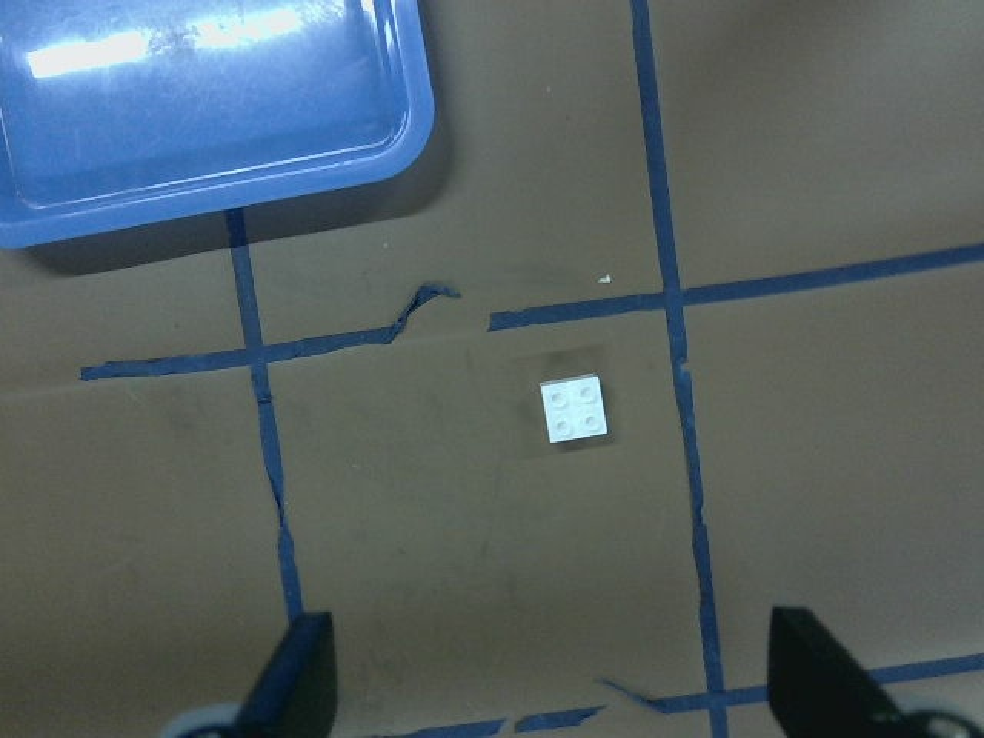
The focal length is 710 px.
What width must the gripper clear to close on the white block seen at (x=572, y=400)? 32mm
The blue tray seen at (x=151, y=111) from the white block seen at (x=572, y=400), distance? 284mm
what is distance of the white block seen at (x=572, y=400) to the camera 383mm
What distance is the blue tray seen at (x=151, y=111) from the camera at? 395mm
